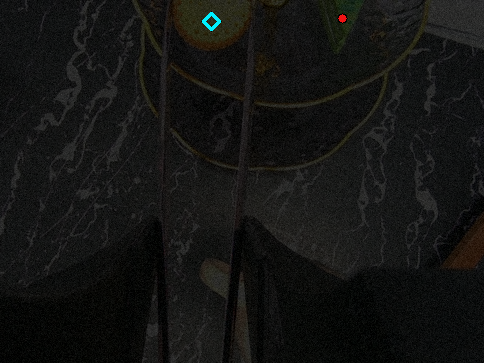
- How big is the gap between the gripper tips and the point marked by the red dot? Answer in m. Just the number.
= 0.161
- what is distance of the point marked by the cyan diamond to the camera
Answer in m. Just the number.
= 0.185
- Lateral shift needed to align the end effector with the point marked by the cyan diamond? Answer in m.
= 0.006 right
